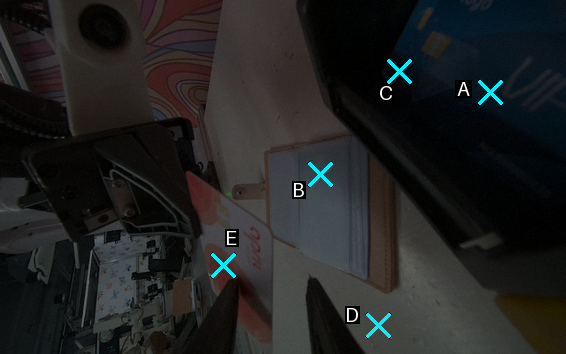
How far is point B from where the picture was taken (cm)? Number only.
17.0

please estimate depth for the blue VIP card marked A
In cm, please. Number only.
8.2

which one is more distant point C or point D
point D

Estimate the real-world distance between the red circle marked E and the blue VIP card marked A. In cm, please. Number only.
13.8

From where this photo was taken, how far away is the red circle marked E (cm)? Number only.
9.9

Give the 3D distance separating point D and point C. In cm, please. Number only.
15.9

